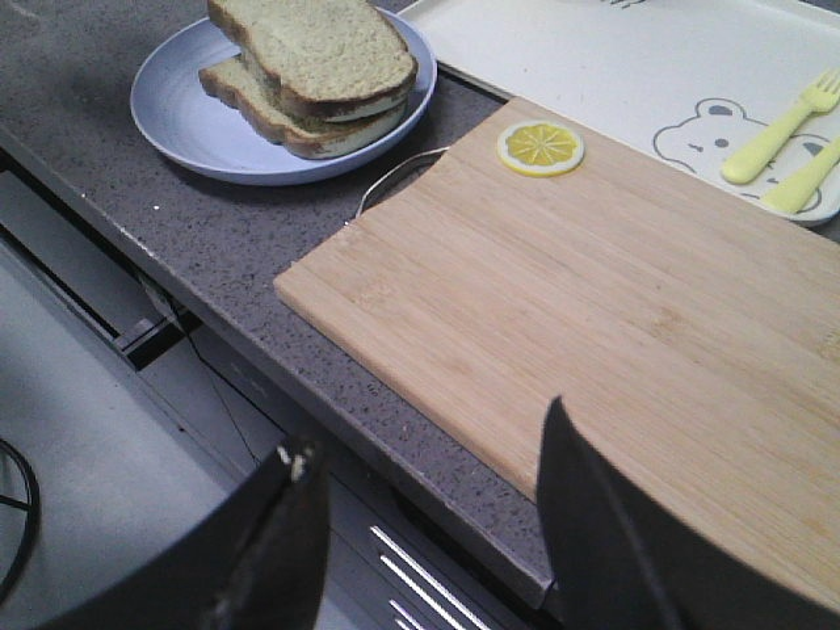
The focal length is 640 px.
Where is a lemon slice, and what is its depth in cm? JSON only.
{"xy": [538, 147], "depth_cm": 43.8}
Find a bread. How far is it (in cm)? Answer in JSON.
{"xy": [328, 59], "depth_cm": 44.9}
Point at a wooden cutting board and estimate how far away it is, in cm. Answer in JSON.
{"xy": [631, 292], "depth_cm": 36.3}
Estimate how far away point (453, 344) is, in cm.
34.4
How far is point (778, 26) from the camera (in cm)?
55.5
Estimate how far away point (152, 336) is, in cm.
62.7
